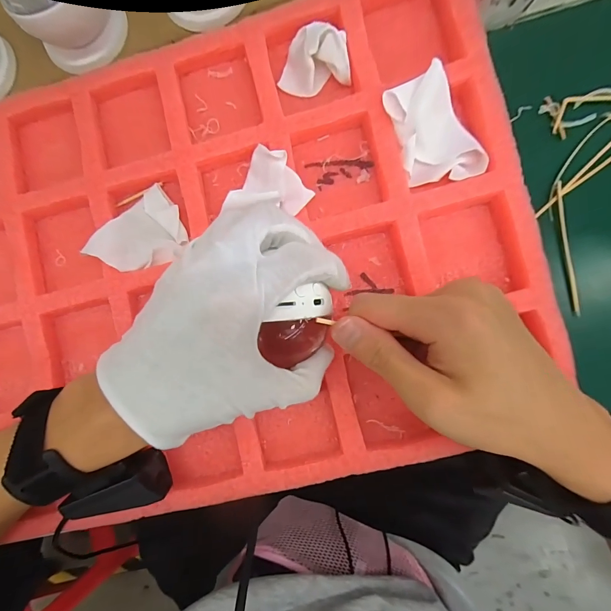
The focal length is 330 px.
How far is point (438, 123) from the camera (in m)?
0.206
